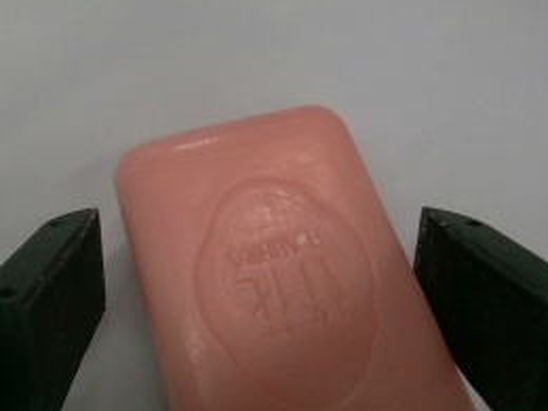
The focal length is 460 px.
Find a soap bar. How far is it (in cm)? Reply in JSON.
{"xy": [310, 376], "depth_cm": 8.0}
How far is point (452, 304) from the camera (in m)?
0.081
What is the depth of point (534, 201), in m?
0.123
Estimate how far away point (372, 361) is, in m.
0.081
